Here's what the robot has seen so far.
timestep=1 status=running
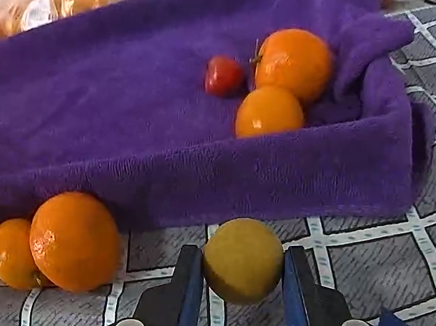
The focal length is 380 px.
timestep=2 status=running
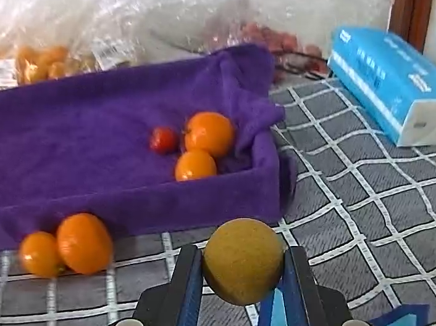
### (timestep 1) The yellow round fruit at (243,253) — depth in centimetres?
10.6 cm

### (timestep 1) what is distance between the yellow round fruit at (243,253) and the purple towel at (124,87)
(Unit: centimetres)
17.9 cm

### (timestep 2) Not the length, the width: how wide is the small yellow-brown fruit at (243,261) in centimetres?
2.4 cm

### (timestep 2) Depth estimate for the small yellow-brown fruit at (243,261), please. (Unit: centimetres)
10.5 cm

